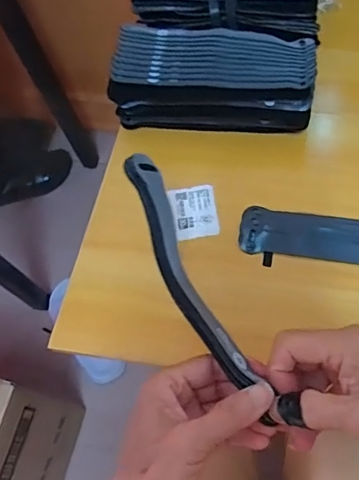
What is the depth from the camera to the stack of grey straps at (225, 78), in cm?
49.8
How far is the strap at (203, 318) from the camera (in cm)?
29.9
